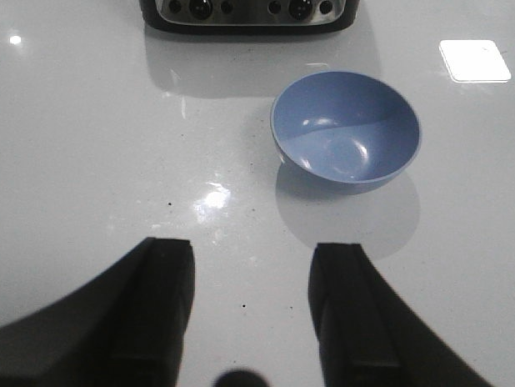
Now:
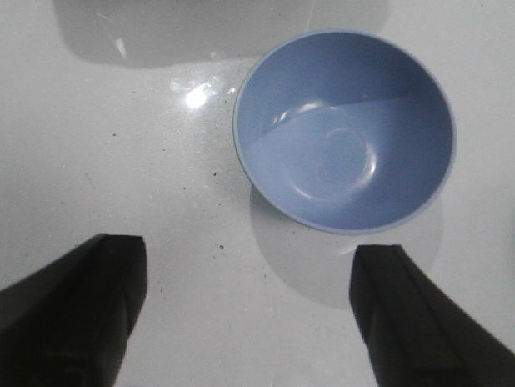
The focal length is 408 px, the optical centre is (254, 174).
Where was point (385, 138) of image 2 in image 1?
[375, 144]
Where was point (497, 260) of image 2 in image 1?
[462, 231]
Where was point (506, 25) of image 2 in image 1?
[464, 85]
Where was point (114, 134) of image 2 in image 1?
[182, 136]
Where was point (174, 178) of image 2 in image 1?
[222, 164]
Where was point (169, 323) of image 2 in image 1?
[213, 255]
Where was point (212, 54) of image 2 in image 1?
[255, 92]
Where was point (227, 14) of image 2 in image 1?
[266, 70]
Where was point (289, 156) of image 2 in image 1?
[306, 155]
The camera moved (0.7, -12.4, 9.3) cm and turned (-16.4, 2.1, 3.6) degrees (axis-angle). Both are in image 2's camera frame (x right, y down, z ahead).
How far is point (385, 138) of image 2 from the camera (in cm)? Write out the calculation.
Match in image 1: (375, 144)
Lens distortion: small
Corrected for the turn = (375, 144) rotated by (16.4, -2.1, -3.6) degrees = (360, 14)
Disparity in y = 14 - 138 = -124 px
Pixels from centre = 14 - 174 = -160 px
Depth = (focal length · move down - pixels from centre · move ahead) / disparity = (408 · (-12.4) - (-160) · 9.3) / (-124) = (-5059.2 - (-1488)) / (-124) = -3571.2 / (-124) = 28.8 cm
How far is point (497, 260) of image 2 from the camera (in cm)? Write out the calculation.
Match in image 1: (462, 231)
Lens distortion: small
Corrected for the turn = (462, 231) rotated by (16.4, -2.1, -3.6) degrees = (444, 101)
Disparity in y = 101 - 260 = -159 px
Pixels from centre = 101 - 174 = -73 px
Depth = (focal length · move down - pixels from centre · move ahead) / disparity = (408 · (-12.4) - (-73) · 9.3) / (-159) = (-5059.2 - (-678.9)) / (-159) = -4380.3 / (-159) = 27.5 cm
